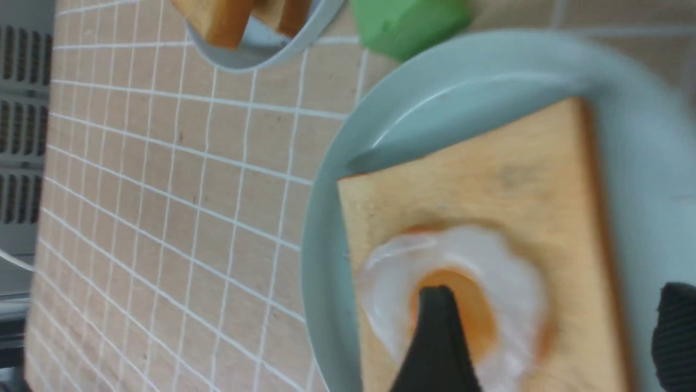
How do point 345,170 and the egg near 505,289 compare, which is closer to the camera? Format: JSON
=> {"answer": "egg near 505,289"}
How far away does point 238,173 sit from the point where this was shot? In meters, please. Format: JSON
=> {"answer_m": 0.365}
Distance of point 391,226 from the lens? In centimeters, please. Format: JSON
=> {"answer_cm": 22.7}
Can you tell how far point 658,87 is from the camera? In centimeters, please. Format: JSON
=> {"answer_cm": 16.7}
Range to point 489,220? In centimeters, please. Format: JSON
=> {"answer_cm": 19.0}
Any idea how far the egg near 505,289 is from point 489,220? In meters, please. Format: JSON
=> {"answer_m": 0.027}
